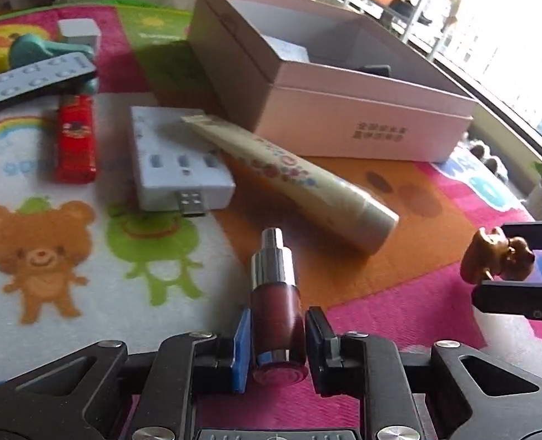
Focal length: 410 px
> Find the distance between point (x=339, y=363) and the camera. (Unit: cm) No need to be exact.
About 10 cm
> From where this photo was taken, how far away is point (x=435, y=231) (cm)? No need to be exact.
About 27 cm
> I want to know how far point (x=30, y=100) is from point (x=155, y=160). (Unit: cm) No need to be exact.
About 11 cm
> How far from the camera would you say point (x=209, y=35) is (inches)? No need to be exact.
About 13 in
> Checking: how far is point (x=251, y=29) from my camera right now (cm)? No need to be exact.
About 25 cm
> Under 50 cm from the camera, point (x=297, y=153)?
Yes
